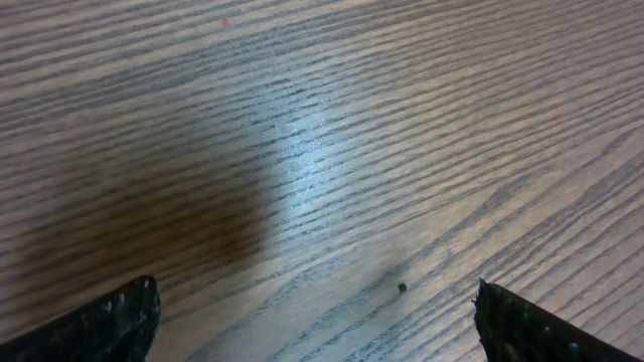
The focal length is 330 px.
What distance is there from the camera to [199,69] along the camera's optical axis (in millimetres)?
121

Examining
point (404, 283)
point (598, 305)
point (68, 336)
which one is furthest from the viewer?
point (598, 305)

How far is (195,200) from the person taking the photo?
0.12 meters

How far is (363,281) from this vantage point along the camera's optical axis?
0.441ft

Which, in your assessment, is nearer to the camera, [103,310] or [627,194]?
[103,310]

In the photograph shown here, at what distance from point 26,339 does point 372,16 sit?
0.477 feet

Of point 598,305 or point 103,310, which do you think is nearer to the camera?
point 103,310

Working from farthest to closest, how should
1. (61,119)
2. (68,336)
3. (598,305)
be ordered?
(598,305) → (61,119) → (68,336)

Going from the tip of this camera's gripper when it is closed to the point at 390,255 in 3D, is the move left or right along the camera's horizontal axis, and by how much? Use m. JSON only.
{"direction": "right", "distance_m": 0.029}

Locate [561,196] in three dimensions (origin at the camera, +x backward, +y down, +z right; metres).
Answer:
(-0.157, 0.007, 0.116)

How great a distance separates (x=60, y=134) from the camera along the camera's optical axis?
111mm

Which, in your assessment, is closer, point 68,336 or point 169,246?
point 68,336

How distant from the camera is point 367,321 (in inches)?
5.30

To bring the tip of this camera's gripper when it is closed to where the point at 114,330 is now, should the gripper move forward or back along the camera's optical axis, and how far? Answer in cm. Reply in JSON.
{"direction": "back", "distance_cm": 2.0}

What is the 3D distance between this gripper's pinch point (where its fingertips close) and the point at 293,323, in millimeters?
41

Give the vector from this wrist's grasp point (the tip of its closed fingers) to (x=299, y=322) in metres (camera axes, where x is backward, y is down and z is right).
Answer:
(-0.033, 0.022, -0.008)

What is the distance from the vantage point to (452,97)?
0.14 metres

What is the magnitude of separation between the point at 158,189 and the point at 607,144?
0.688 feet

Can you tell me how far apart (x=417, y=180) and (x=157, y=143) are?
4.07 inches

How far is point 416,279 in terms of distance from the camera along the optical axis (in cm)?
14.0

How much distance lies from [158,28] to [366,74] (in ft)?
0.27

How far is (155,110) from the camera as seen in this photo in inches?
4.63

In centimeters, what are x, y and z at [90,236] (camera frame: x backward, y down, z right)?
(-11.2, 1.9, -8.1)

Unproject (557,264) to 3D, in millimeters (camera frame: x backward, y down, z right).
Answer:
(-156, 40, 114)

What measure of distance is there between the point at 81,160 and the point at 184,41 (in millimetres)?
56

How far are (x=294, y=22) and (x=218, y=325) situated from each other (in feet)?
0.40

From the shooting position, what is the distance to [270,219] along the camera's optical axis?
0.414 ft
